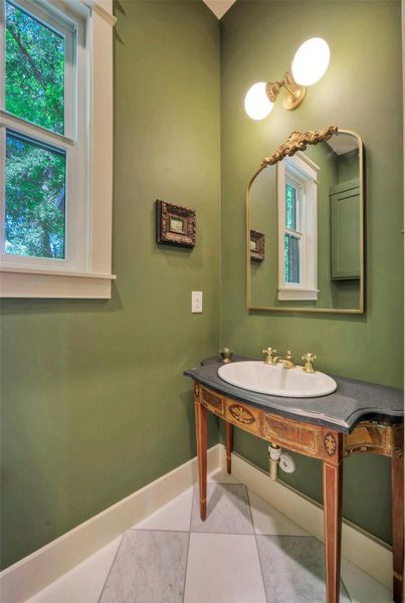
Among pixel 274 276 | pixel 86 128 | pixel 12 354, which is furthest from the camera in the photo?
pixel 274 276

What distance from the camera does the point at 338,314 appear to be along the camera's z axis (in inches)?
43.4

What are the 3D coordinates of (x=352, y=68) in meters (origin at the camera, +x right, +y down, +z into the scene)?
(0.63, -0.97, 1.03)

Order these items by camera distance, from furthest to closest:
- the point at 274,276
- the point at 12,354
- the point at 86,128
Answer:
the point at 274,276 > the point at 86,128 > the point at 12,354

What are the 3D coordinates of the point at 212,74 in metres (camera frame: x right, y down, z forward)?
(0.06, -1.43, 1.57)

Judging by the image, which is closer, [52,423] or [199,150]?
[52,423]

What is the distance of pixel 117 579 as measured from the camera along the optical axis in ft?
3.20

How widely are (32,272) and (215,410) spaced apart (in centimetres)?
92

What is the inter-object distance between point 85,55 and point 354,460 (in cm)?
210

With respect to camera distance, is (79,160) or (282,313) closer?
(79,160)

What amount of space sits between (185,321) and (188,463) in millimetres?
833

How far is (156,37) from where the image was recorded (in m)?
1.29

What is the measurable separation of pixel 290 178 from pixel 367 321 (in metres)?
0.78

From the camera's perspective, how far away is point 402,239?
0.93 metres

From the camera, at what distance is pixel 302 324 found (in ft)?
4.03

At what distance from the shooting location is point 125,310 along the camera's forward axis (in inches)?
46.9

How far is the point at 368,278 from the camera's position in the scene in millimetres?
1011

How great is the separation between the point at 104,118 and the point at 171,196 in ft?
1.45

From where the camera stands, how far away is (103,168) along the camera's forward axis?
110 cm

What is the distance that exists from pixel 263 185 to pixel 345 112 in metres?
0.45

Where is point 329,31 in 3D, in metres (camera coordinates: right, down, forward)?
(0.56, -1.19, 1.10)

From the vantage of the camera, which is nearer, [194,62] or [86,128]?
[86,128]

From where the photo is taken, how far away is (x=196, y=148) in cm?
149
